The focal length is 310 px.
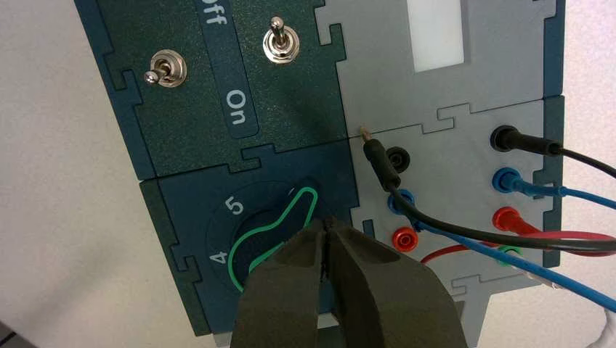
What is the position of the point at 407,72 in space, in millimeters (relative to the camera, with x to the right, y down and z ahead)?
(48, -48, 148)

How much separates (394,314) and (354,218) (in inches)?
3.84

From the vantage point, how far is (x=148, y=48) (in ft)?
0.465

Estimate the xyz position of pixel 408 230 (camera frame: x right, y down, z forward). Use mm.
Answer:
(55, 32, 167)

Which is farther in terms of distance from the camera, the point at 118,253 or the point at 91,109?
the point at 118,253

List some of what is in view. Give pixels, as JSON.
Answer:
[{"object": "knob", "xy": [261, 236]}]

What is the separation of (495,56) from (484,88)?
1.5 cm

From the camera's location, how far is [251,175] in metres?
0.159

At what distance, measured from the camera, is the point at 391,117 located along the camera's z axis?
6.04 inches

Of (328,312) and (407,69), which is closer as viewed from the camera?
(407,69)

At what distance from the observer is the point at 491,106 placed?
0.504 feet

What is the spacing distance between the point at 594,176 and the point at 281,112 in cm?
27.8

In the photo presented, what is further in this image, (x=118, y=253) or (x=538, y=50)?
(x=118, y=253)

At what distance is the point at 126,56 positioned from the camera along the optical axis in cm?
14.3

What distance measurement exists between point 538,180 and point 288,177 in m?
0.134

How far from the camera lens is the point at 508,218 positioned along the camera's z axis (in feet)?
0.546

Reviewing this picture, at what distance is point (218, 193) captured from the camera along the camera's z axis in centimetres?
16.1

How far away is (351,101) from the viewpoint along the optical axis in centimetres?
15.1
